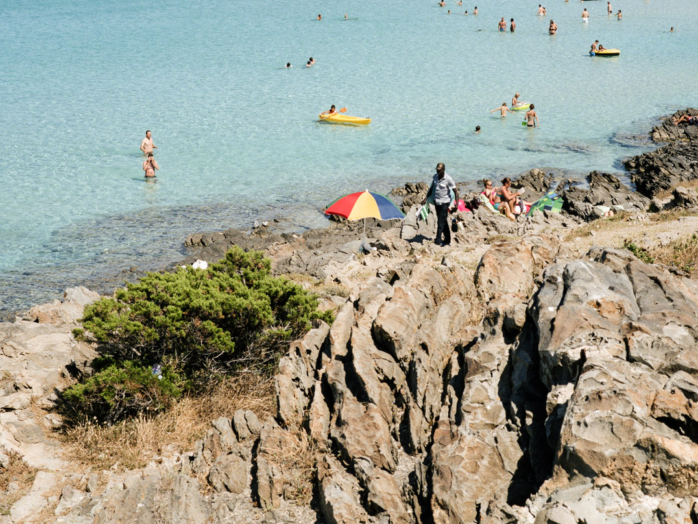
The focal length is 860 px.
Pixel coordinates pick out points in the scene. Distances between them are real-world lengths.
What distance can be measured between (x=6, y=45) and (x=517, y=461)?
1859 inches

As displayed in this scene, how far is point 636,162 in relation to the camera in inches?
1025

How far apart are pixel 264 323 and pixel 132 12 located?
53.2 meters

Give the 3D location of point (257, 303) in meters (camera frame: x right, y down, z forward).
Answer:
(-1.27, 0.56, 12.14)

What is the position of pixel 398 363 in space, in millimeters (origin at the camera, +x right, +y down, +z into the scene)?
(529, 1057, 9118)

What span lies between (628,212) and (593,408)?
51.9 ft

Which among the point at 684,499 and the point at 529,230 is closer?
the point at 684,499

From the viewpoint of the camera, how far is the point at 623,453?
6.33 metres

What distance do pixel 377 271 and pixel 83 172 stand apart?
1324 cm

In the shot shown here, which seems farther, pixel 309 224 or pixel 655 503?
pixel 309 224

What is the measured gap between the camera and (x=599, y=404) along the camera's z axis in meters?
6.62

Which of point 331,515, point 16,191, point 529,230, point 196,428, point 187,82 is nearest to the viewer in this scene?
point 331,515

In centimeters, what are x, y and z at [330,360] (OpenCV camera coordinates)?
(-19, 105, 943)

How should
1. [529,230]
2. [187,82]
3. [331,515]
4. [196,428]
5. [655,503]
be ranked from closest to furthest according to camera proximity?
1. [655,503]
2. [331,515]
3. [196,428]
4. [529,230]
5. [187,82]

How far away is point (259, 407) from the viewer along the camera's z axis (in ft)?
35.9

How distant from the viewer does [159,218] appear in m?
22.9

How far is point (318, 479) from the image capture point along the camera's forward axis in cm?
838

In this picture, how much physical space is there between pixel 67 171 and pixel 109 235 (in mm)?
6001

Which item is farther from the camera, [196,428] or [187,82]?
[187,82]

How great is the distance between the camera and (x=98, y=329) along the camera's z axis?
11.7 meters

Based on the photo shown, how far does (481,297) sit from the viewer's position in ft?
32.9

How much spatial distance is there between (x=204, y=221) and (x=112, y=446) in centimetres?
1244

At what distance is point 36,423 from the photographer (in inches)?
455
